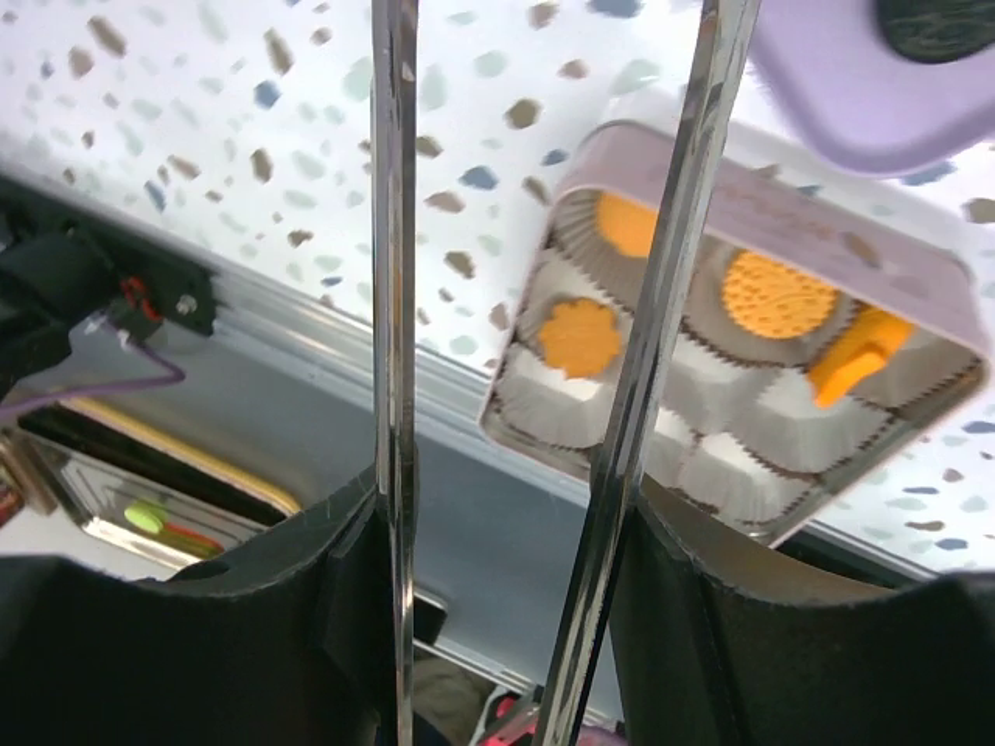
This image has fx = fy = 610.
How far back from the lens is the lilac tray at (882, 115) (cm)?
22.4 centimeters.
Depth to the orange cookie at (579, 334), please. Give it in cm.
32.0 centimeters.
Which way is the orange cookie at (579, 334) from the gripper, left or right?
Right.
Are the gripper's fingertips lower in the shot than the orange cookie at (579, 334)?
Yes.
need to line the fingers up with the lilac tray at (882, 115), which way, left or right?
Right.
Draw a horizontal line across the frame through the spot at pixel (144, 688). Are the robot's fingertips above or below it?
Above.
